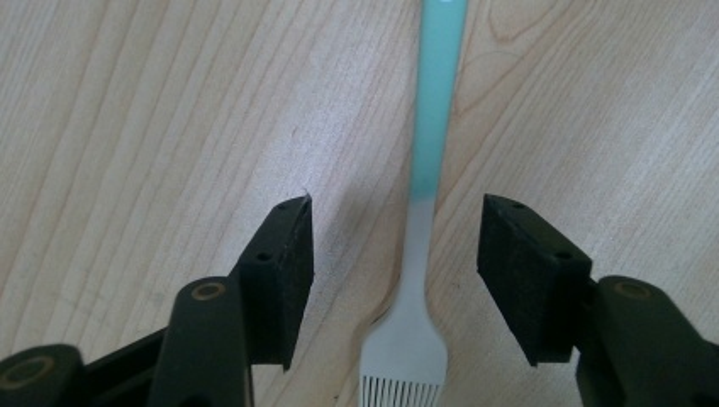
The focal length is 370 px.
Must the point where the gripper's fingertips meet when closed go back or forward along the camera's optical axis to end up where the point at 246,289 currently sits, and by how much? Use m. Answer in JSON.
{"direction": "back", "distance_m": 0.042}

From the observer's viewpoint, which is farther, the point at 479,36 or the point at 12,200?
the point at 12,200

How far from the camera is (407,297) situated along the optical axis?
5.19 inches

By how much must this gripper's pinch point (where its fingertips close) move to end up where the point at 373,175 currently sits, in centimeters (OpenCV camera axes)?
(-0.5, -1.8, 1.9)

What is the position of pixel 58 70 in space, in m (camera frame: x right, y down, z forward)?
(-0.113, -0.050, 0.137)

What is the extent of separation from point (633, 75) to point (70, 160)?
20.5 cm

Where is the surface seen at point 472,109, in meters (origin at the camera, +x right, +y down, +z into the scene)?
(0.039, -0.033, 0.127)

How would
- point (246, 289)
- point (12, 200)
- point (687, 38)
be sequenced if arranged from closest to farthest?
point (246, 289), point (687, 38), point (12, 200)

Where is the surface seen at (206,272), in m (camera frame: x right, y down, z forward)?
(-0.059, 0.026, 0.142)

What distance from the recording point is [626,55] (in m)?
0.120

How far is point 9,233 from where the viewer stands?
146mm

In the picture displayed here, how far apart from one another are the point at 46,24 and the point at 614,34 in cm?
20.1

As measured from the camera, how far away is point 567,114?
12.4 centimetres

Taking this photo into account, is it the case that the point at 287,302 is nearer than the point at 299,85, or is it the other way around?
the point at 287,302

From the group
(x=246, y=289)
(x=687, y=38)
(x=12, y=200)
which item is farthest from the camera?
(x=12, y=200)

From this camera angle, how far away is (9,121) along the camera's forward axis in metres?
0.141

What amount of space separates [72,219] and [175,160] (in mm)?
50

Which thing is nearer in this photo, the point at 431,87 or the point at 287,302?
the point at 287,302

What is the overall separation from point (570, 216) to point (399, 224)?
5.9 centimetres

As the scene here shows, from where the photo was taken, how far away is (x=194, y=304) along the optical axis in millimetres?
64

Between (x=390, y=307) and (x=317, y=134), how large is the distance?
0.068 meters

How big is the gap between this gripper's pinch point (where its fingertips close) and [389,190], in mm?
22

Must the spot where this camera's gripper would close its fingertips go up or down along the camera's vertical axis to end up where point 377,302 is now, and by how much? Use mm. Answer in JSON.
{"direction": "down", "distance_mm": 29}

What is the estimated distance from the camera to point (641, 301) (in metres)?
0.063

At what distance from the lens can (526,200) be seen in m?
0.128

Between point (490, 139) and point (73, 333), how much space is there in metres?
0.181

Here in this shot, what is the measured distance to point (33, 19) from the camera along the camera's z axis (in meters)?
0.136
